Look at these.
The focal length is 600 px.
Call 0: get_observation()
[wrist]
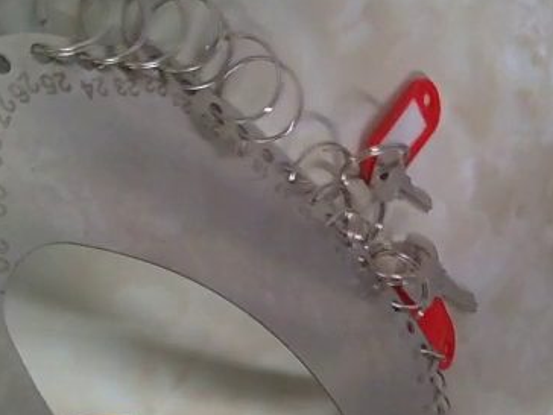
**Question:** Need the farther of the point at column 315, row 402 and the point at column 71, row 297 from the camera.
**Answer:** The point at column 315, row 402.

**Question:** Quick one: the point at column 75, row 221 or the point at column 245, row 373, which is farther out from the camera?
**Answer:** The point at column 245, row 373.

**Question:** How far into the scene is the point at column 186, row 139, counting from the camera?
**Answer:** 6.1 in.

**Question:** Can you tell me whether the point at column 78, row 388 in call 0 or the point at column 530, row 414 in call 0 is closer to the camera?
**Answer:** The point at column 78, row 388 in call 0.

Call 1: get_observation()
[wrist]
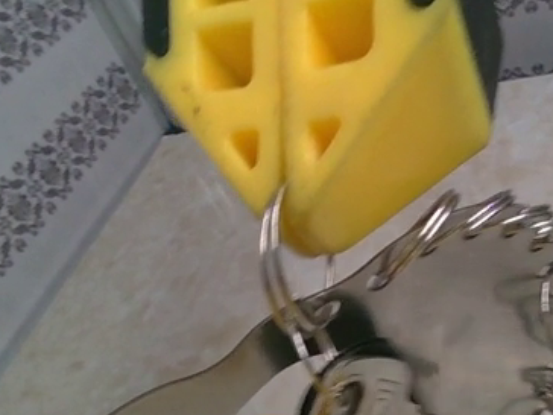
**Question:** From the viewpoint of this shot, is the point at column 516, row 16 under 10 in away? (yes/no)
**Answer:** No.

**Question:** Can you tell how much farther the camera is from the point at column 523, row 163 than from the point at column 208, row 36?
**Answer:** 16.7 in.

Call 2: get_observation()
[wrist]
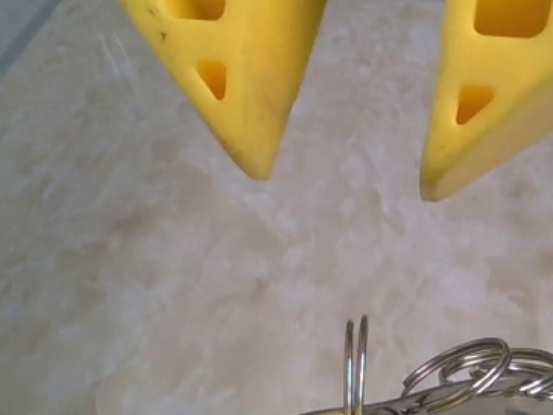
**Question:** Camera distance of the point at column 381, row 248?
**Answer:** 17.5 in.

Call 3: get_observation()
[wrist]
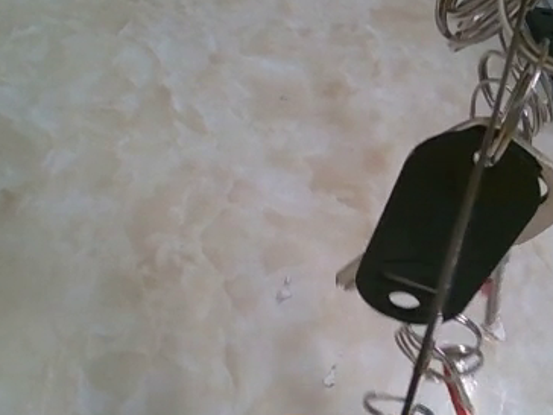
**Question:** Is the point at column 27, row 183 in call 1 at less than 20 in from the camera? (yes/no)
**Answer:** No.

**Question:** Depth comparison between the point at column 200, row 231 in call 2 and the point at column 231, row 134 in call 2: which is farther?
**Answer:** The point at column 200, row 231 in call 2.

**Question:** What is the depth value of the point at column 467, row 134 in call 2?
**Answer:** 3.4 in.

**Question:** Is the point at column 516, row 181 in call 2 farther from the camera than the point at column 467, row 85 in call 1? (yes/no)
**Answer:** Yes.

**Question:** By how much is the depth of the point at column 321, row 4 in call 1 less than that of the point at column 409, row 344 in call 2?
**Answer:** 11.9 in.

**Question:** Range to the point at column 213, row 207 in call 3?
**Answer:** 13.5 in.

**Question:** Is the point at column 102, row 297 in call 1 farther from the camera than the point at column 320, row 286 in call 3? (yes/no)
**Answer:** Yes.

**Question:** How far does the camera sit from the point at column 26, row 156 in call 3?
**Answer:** 13.8 in.

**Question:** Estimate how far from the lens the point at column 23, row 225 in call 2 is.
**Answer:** 20.6 in.

